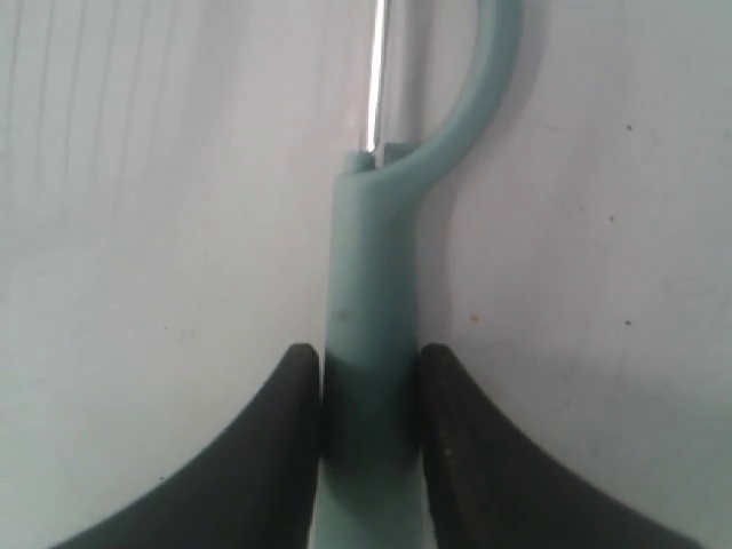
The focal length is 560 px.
- the pale teal handle located at (370, 343) depth from viewpoint: 11.0 centimetres
- camera-to-point (313, 329) distance: 12.6 centimetres
- point (105, 390) distance from lens: 13.0 centimetres
- depth reading for point (358, 436): 11.2 centimetres
- point (327, 121) depth (from camera): 11.8 centimetres
- point (211, 384) ↔ the pale teal handle located at (370, 343) distance: 4.3 centimetres
- point (723, 326) camera depth: 12.2 centimetres
